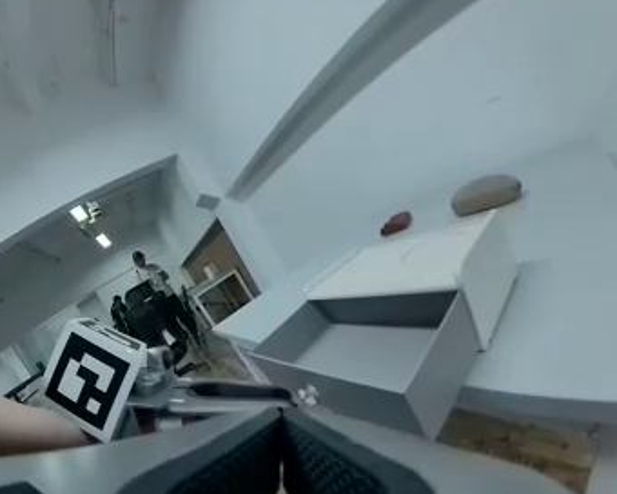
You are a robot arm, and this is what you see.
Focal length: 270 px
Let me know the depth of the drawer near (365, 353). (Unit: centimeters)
I'd estimate 30.2 cm.

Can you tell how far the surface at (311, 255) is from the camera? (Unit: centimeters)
Approximately 213.4 cm.

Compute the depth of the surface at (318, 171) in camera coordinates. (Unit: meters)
Maybe 1.654 m.

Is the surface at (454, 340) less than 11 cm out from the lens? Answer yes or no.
No

